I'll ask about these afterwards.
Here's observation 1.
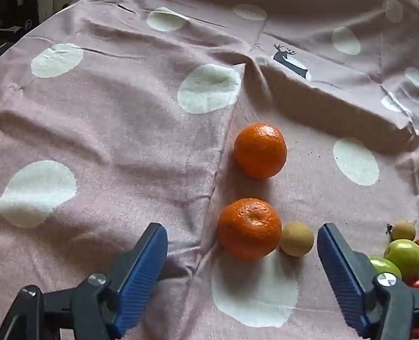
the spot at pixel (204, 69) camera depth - 256 millimetres.
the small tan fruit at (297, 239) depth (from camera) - 174 millimetres.
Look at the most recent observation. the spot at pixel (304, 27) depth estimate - 416 millimetres.
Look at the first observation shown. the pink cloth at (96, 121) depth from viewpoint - 222 millimetres.
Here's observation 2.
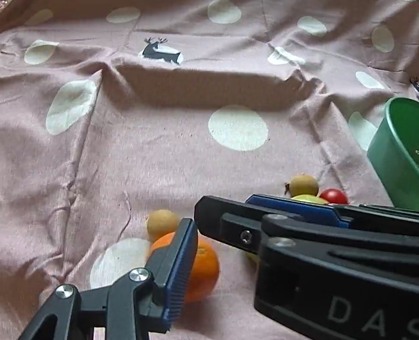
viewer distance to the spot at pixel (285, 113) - 305 millimetres.
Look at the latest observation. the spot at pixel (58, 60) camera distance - 302 millimetres.
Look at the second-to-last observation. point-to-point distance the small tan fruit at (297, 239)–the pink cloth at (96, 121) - 197 millimetres.
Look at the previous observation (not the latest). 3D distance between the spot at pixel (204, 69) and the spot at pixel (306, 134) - 130 millimetres.
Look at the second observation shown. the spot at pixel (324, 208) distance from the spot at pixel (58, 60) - 375 millimetres.
